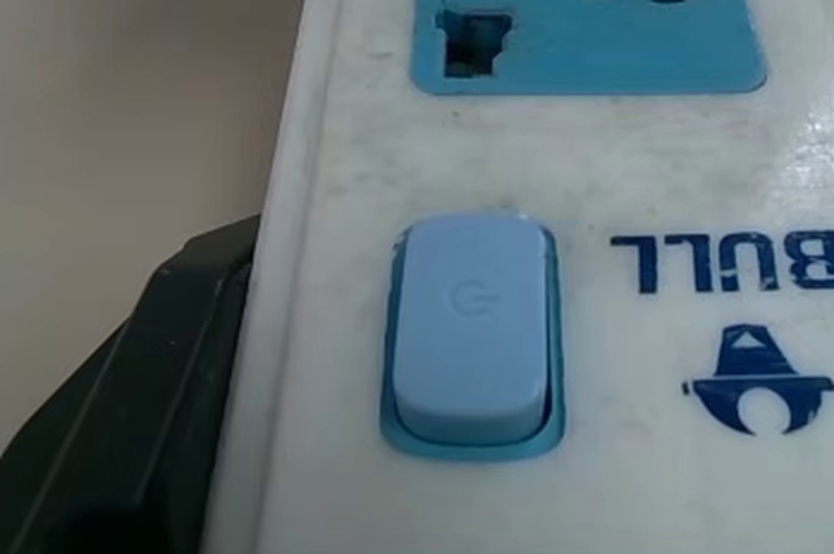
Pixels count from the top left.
> Scrolling through this picture from its lower end, which of the power strip or the light blue switch do you come across first?
the power strip
> If you covered the half of the photo that doesn't show the power strip, which half would stay visible, right or left?
right
> If a hand at the photo's centre retreats from the power strip, does it go left or right?
left
> If a banner gradually covered the image from the bottom up, which of the light blue switch or the power strip would be hidden first?
the power strip
